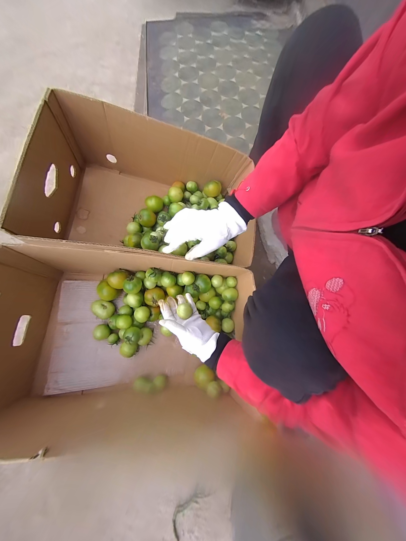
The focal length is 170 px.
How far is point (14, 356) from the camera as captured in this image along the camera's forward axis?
0.376 meters

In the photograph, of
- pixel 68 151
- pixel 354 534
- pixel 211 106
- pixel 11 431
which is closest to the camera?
pixel 11 431

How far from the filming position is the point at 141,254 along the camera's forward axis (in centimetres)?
37.1

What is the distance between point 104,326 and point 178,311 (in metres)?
0.233

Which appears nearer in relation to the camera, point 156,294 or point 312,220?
point 312,220

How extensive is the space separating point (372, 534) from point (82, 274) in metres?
1.217

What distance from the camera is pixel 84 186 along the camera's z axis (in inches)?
20.77

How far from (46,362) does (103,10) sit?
190.1 cm

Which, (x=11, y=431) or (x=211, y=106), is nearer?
(x=11, y=431)

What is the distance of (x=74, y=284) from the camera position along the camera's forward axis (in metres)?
0.497

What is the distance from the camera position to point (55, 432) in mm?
301

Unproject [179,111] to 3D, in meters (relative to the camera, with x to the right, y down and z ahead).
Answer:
(-0.108, -0.741, 0.794)

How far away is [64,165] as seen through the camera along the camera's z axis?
0.476m

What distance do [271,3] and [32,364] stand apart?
192.0cm

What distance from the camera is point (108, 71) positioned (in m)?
0.869

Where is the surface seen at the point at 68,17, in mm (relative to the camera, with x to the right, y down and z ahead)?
(-834, -1574, 1058)

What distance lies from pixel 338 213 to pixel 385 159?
0.169 ft

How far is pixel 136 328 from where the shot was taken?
1.531ft

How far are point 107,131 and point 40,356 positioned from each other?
0.599 meters

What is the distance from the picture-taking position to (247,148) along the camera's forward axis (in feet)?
2.456

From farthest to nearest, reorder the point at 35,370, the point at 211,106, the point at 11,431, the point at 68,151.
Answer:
the point at 211,106 → the point at 68,151 → the point at 35,370 → the point at 11,431

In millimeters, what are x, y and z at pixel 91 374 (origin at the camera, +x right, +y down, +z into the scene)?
(-287, 267, 439)
